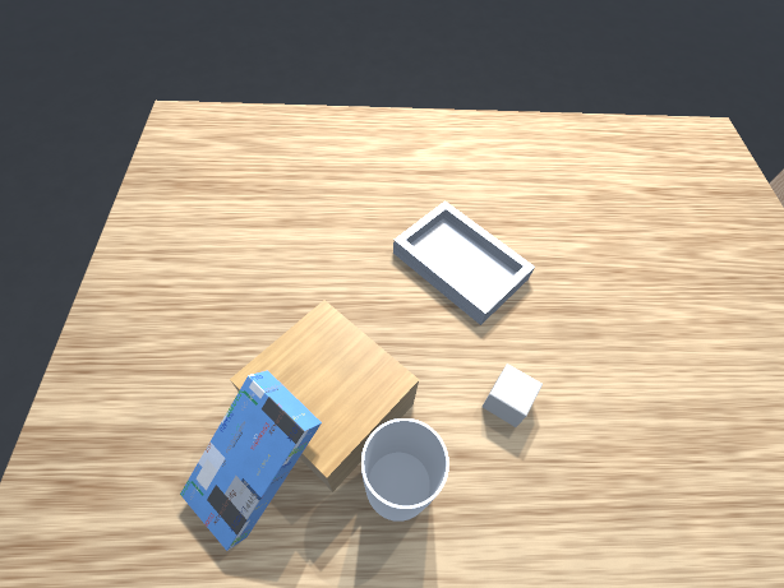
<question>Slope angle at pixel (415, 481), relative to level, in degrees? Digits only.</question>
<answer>0</answer>
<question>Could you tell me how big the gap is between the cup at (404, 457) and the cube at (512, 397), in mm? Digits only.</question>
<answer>74</answer>
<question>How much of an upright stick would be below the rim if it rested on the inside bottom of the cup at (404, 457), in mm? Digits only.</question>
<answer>81</answer>
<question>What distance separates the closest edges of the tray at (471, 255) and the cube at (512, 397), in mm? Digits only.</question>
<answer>57</answer>
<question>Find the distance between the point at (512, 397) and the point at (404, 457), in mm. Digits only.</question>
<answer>104</answer>
